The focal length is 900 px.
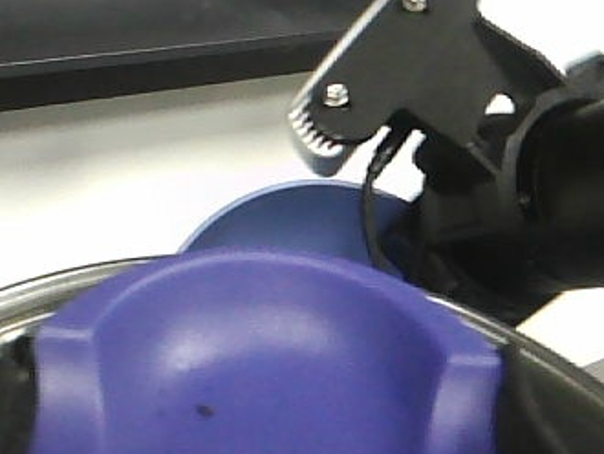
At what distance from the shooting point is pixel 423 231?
1.016 ft

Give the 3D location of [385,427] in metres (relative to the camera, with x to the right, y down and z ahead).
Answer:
(0.009, 0.022, 0.104)

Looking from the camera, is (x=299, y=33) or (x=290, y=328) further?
(x=299, y=33)

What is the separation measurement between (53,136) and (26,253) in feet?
0.219

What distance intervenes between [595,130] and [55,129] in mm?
318

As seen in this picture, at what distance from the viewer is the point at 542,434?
0.087 meters

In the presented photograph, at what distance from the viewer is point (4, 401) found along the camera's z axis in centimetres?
8.7

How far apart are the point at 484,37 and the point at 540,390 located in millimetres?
200

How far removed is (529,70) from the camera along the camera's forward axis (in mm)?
283

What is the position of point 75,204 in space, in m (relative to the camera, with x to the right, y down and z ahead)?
(-0.128, -0.013, 0.507)

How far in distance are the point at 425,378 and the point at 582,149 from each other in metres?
0.178

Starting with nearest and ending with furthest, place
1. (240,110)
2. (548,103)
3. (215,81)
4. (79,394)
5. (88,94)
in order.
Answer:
(79,394) → (548,103) → (88,94) → (215,81) → (240,110)

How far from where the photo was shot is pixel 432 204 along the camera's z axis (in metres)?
0.305

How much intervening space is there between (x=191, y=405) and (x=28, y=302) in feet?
0.341

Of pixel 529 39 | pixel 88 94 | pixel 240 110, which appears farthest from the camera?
pixel 529 39

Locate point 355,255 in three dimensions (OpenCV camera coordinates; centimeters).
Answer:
(2.2, 1.1, 36.6)

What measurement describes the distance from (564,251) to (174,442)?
200 millimetres

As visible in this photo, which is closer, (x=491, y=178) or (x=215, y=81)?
(x=491, y=178)

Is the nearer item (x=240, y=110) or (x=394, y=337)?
(x=394, y=337)

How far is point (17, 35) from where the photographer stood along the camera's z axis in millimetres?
414

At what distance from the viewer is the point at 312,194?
359mm

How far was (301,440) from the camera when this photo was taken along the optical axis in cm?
10.4

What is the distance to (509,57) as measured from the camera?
28.1 cm
